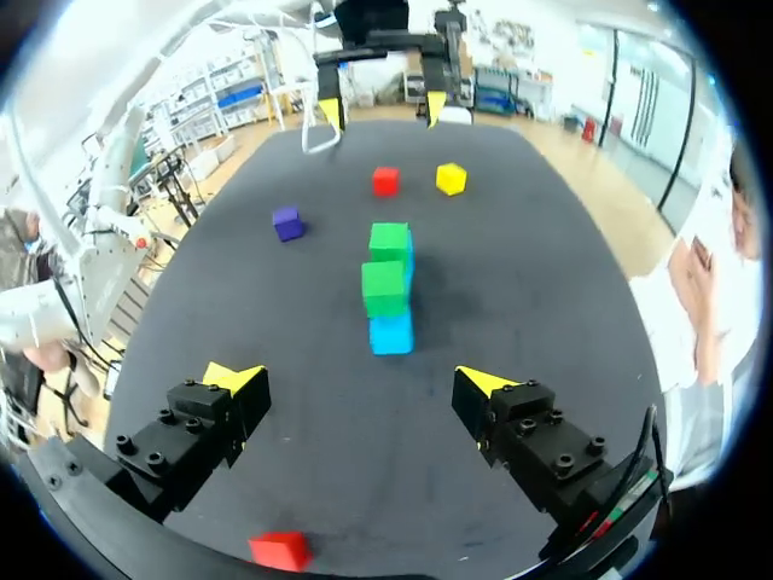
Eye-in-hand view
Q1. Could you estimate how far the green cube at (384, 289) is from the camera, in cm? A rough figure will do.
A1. About 17 cm.

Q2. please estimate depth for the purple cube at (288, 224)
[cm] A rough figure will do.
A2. Maybe 29 cm.

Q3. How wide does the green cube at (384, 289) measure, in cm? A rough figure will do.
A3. Close to 3 cm.

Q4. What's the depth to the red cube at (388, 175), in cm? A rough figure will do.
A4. 32 cm.

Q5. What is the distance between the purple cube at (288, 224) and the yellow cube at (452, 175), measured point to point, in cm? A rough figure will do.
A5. I get 22 cm.

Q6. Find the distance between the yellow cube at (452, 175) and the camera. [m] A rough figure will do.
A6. Depth: 0.31 m.

